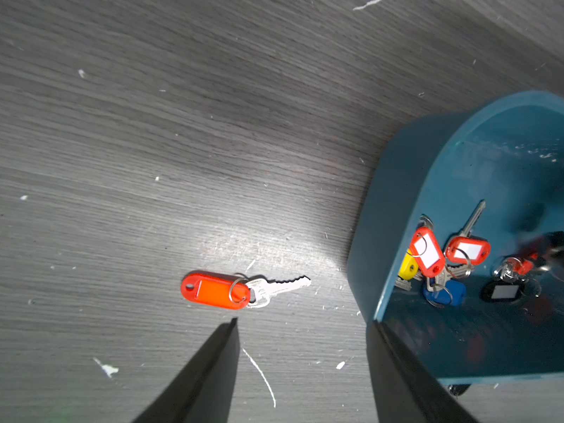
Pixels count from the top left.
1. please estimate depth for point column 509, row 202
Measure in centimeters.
about 18.9 centimeters
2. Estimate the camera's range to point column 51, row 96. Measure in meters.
about 0.123 meters
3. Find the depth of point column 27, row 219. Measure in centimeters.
about 14.0 centimeters
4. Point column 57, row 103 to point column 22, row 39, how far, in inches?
about 1.0 inches
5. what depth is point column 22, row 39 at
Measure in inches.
about 4.5 inches
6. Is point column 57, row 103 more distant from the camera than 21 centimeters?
no
